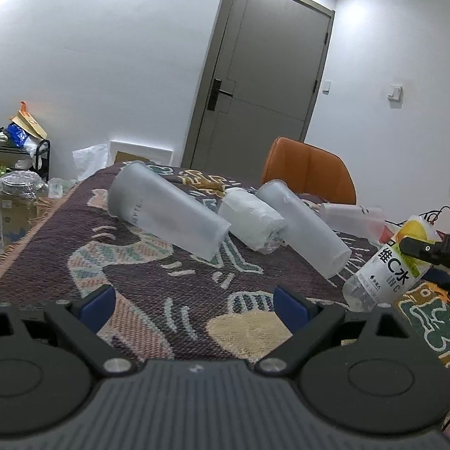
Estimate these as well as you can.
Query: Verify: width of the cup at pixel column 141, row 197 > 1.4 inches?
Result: Yes.
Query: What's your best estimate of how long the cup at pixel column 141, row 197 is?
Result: 6.0 inches.
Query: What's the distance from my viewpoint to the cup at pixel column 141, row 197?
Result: 12.8 inches.
